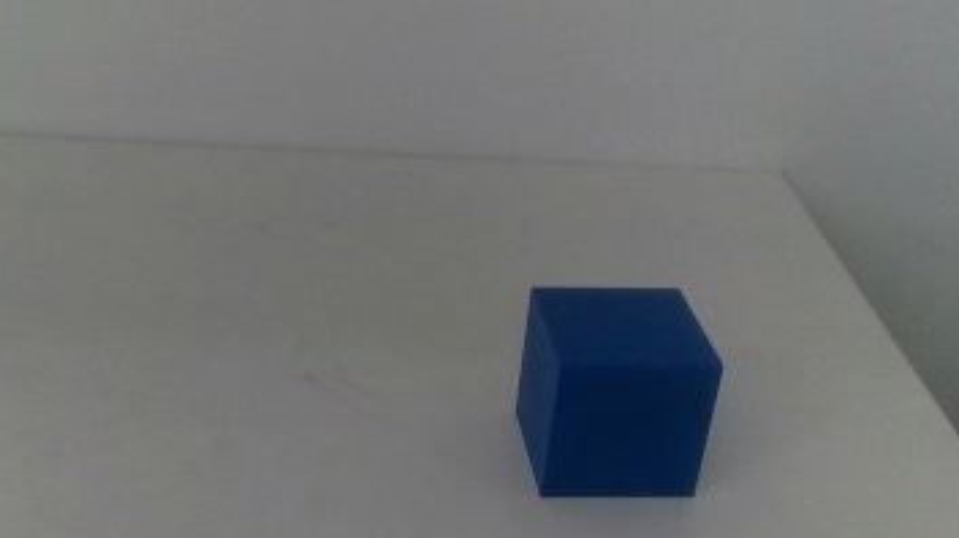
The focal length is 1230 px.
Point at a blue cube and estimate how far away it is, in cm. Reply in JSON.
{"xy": [615, 387], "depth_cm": 38.0}
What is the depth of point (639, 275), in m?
0.552
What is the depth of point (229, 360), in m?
0.462
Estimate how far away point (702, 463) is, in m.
0.433
